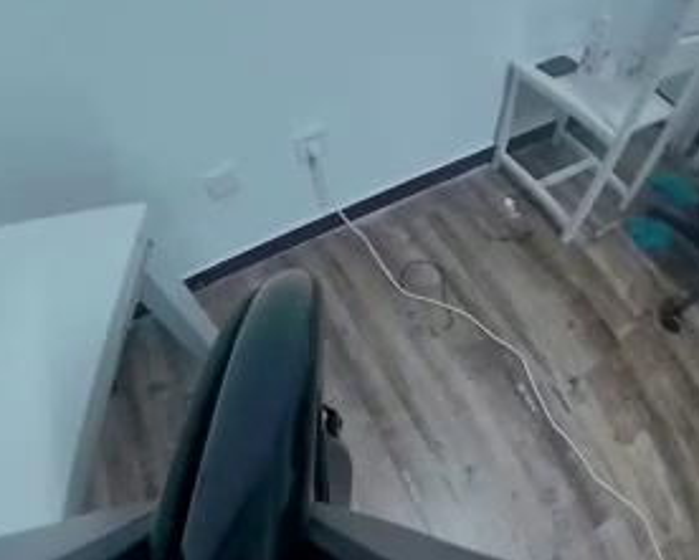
From the viewpoint of this photo, the spot at (x=502, y=264) is 50 inches away.
Along the camera's viewing axis, the spot at (x=360, y=171) is 47 inches out.
From the viewpoint of this photo, the spot at (x=447, y=176) is 56 inches away.
The spot at (x=62, y=191) is at a depth of 27 inches.
The spot at (x=363, y=404) has a depth from the camera of 41 inches.
The image puts the spot at (x=325, y=29) at a depth of 31 inches.
The range from the camera to the spot at (x=353, y=105) is 39 inches.
